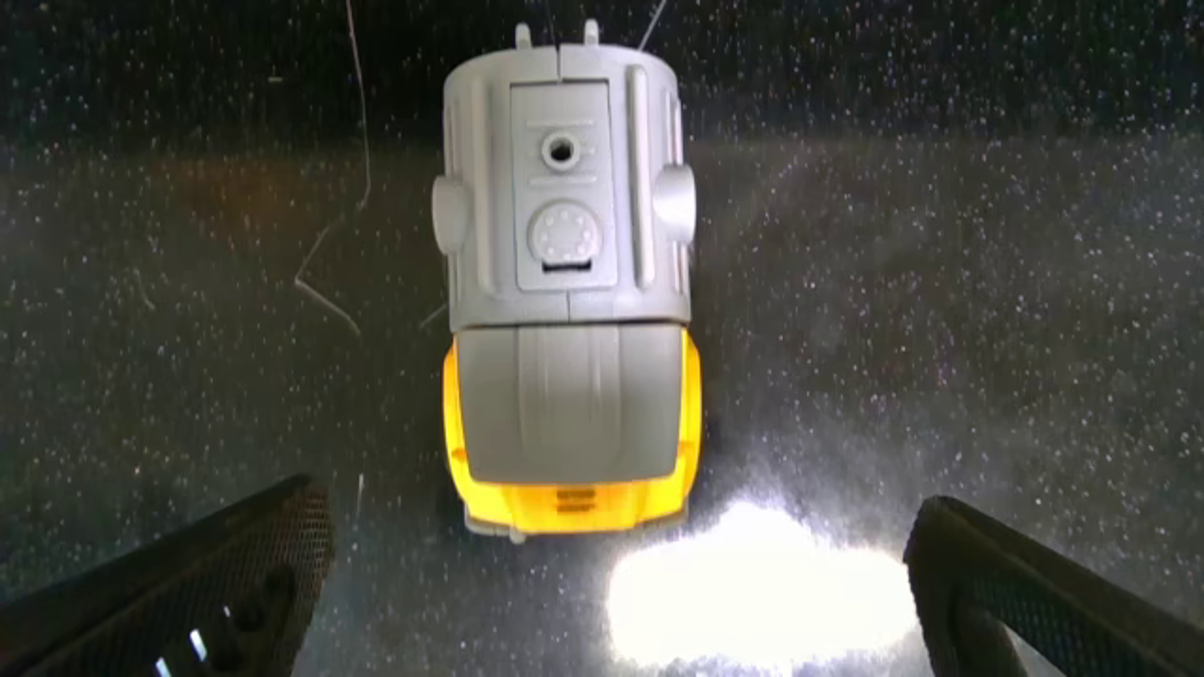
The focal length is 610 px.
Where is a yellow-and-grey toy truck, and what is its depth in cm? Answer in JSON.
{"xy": [563, 283], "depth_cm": 10.4}
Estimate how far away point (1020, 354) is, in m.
0.178
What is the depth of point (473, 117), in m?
0.106
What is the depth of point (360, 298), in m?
0.172
